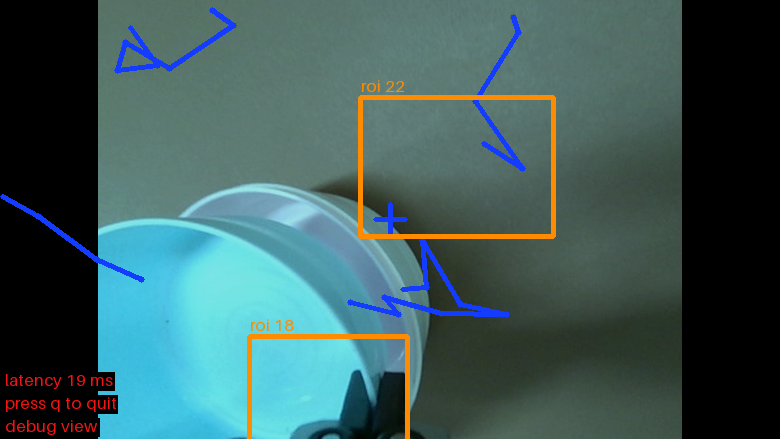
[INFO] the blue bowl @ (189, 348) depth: 20.2 centimeters.
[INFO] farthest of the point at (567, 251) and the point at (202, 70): The point at (202, 70).
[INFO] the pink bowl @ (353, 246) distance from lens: 20.7 centimeters.
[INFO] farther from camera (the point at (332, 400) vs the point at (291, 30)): The point at (291, 30).
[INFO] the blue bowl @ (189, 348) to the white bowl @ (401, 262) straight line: 9.0 centimeters.
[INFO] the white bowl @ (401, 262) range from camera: 21.0 centimeters.
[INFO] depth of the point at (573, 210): 19.6 centimeters.
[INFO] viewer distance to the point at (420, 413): 24.1 centimeters.
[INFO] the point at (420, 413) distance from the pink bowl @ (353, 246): 9.3 centimeters.
